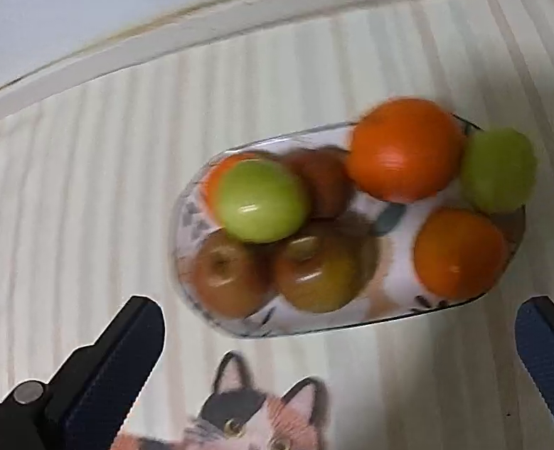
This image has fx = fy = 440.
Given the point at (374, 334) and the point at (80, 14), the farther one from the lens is the point at (80, 14).
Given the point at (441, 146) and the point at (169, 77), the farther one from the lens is the point at (169, 77).
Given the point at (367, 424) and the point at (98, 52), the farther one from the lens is the point at (98, 52).
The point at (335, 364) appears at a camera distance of 0.32 metres.
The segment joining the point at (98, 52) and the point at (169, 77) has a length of 0.10 metres.
